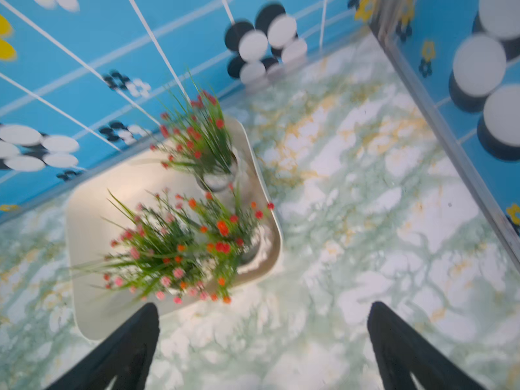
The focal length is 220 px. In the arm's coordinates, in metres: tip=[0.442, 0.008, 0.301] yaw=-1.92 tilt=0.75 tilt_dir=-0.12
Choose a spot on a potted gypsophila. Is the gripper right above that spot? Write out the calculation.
Potted gypsophila: at (203, 153)
Where the gripper would land: (291, 270)
Offset right in the picture ≈ -0.113 m
Offset up in the picture ≈ 0.155 m
Picture right, in the arm's axes = (cos(yaw), sin(yaw)) = (cos(-1.92), sin(-1.92)) = (-0.342, -0.940)
Picture up, in the arm's axes = (-sin(yaw), cos(yaw)) = (0.940, -0.342)
Move = offset right · picture right + offset up · picture up = -0.113 · (-0.342, -0.940) + 0.155 · (0.940, -0.342) = (0.184, 0.053) m
New position = tip + move = (0.442, 0.008) + (0.184, 0.053) = (0.626, 0.061) m
Length of the move = √(0.184² + 0.053²) = 0.191 m
Lined up (within 0.02 m)? 0.191 ≥ 0.02, so no
